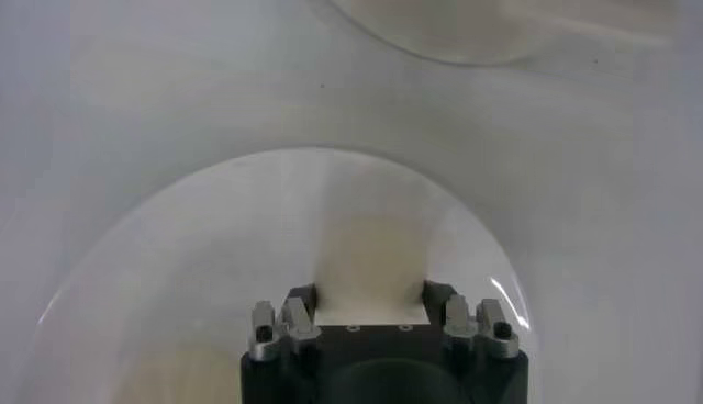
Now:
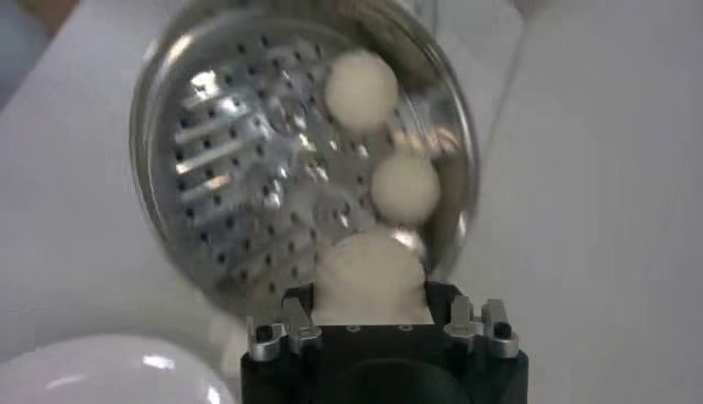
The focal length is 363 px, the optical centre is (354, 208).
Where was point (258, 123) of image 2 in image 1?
out of view
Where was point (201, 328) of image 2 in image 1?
[399, 144]
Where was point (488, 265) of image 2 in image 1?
out of view
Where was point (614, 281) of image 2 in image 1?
out of view
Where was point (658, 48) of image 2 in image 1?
out of view
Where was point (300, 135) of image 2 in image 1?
out of view
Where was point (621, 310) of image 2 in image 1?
out of view
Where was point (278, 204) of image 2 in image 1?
out of view
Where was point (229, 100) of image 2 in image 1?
out of view
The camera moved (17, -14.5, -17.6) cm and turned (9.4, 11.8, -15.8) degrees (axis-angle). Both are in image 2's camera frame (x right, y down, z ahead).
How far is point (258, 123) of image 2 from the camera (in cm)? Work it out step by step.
Match in image 1: out of view, so can't triangulate
Depth ≈ 33.4 cm
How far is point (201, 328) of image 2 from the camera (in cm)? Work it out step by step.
Match in image 1: (399, 144)
Lens distortion: small
With the camera's turn undone = (399, 144) rotated by (-9.4, -11.8, 15.8) degrees = (332, 208)
Parallax in x = 332 − 201 = 131 px
Pixels from centre = 332 − 354 = -22 px
Depth = (focal length × move right − pixels from centre × move ahead) ÷ parallax = (363 × 17 − (-22) × (-17.6)) ÷ 131 = (6171 − 387.2) ÷ 131 = 5783.8 ÷ 131 = 44.2 cm
